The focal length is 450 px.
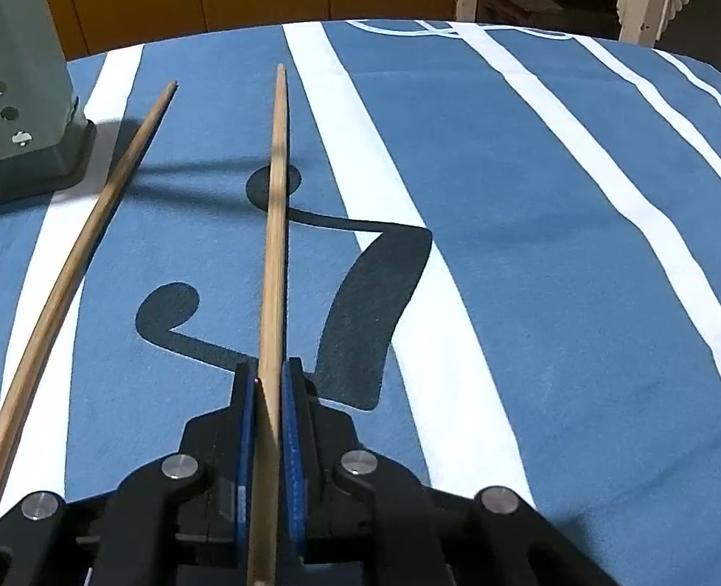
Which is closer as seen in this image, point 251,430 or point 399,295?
point 251,430

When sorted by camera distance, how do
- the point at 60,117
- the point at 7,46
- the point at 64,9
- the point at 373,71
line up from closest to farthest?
the point at 7,46
the point at 60,117
the point at 373,71
the point at 64,9

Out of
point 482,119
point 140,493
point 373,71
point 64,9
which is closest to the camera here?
point 140,493

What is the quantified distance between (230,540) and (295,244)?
0.115 m

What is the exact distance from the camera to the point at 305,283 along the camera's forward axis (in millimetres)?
153

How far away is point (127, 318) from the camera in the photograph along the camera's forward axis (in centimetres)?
13.8

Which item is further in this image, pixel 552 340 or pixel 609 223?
pixel 609 223

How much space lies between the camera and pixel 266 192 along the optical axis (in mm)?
180

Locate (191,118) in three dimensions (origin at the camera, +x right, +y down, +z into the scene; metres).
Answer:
(-0.085, -0.091, 0.211)

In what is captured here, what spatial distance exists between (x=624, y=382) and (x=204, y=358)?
5.56 inches

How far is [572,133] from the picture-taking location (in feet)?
0.748

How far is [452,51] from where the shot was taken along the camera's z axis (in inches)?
10.99

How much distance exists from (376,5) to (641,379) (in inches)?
54.91

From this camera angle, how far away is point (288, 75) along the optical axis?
0.242 metres

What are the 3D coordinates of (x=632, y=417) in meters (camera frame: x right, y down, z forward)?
(0.094, 0.042, 0.130)

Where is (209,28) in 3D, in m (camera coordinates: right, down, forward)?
(-0.416, -0.785, 1.127)

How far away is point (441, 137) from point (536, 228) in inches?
2.65

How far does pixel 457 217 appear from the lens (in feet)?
0.583

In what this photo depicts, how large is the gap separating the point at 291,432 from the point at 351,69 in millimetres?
226

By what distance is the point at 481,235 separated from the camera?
173 millimetres

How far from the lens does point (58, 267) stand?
0.148 meters

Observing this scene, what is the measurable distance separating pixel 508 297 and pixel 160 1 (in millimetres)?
1333

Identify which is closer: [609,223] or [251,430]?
[251,430]
